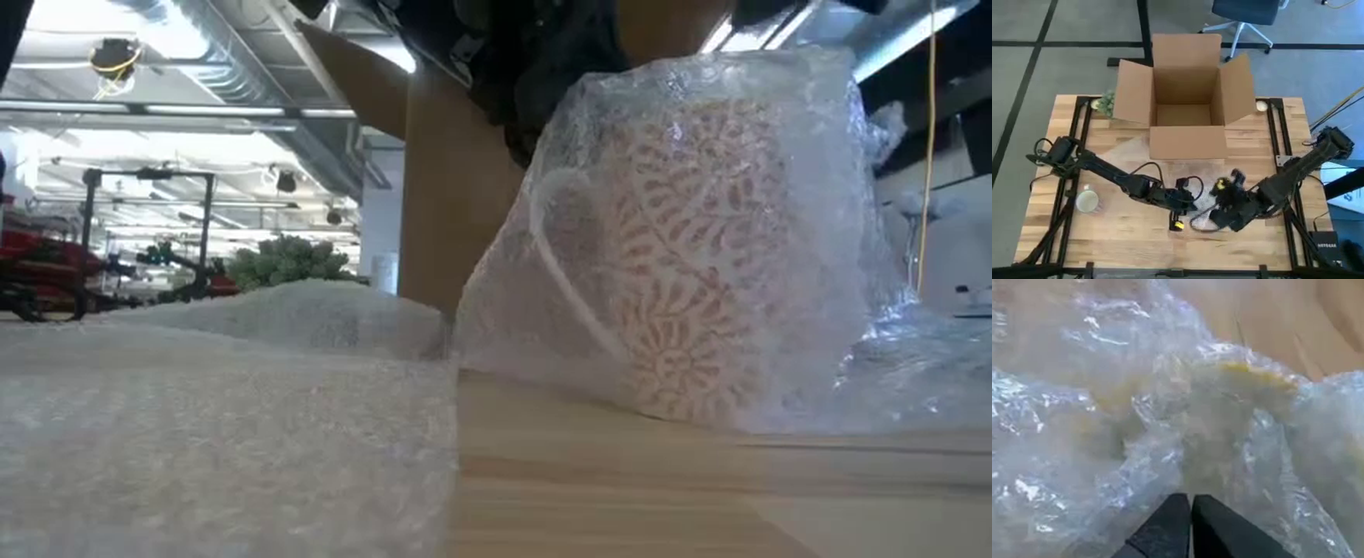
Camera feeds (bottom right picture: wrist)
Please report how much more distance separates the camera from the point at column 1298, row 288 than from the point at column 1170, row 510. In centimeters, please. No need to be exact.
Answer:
The point at column 1298, row 288 is more remote from the camera than the point at column 1170, row 510 by 21 cm.
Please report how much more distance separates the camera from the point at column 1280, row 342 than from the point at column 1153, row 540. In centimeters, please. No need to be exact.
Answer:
The point at column 1280, row 342 is more remote from the camera than the point at column 1153, row 540 by 20 cm.
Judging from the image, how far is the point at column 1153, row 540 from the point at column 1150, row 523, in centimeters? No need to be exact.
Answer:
Between the point at column 1153, row 540 and the point at column 1150, row 523, the distance is 1 cm.
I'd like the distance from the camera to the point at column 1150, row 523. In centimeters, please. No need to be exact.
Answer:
Seen from the camera, the point at column 1150, row 523 lies at a depth of 8 cm.
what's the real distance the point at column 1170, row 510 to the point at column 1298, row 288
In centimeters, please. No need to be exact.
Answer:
The vector from the point at column 1170, row 510 to the point at column 1298, row 288 has a length of 25 cm.
